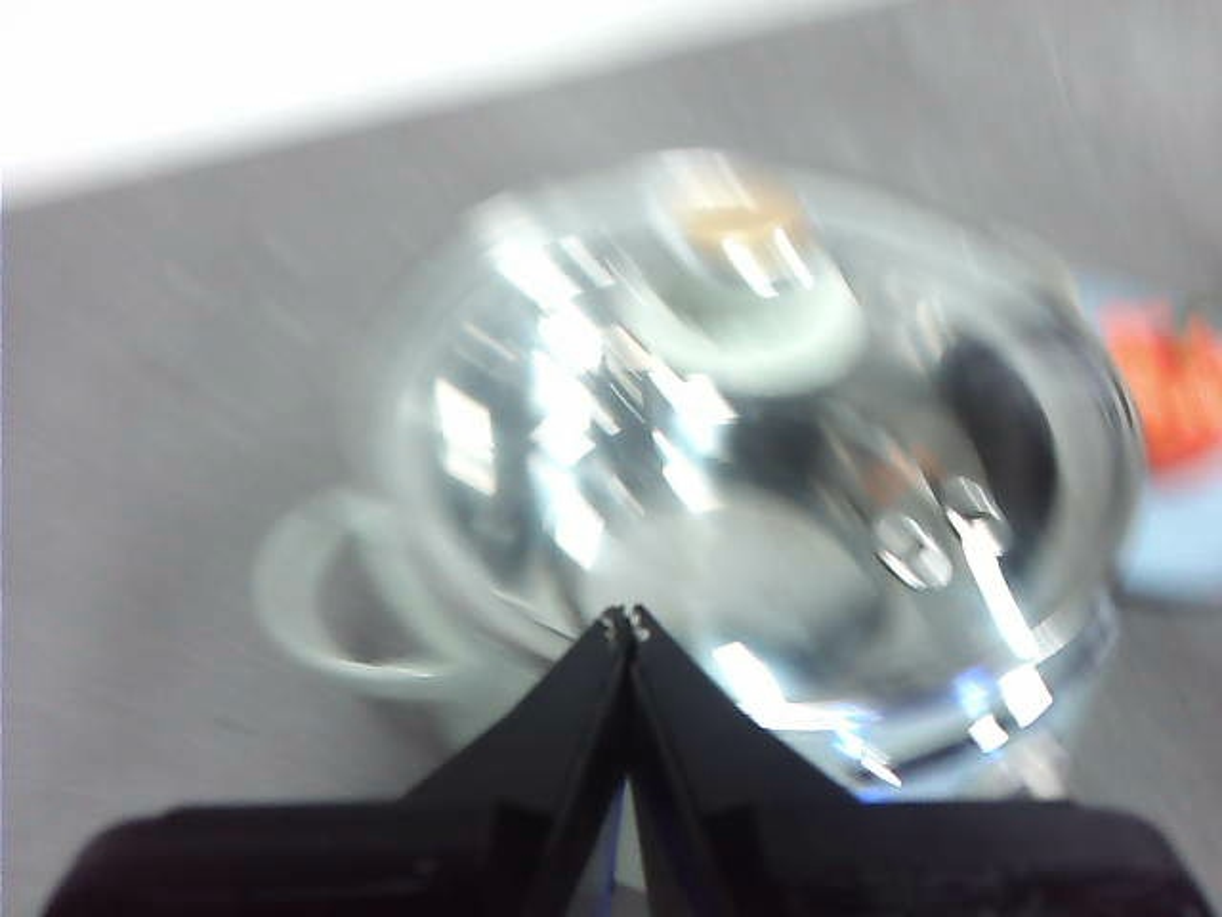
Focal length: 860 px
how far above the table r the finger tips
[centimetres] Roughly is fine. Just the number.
21
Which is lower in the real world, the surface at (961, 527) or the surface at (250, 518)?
surface at (250, 518)
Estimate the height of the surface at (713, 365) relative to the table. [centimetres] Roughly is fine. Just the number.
17
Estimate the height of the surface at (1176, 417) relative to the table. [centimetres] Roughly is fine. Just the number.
5
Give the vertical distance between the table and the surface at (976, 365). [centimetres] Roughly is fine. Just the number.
11
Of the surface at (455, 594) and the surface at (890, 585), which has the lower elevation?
surface at (890, 585)
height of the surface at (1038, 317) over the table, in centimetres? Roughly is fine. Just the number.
13
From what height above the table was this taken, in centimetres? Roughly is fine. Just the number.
33
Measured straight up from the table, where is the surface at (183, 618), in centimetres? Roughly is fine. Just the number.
0
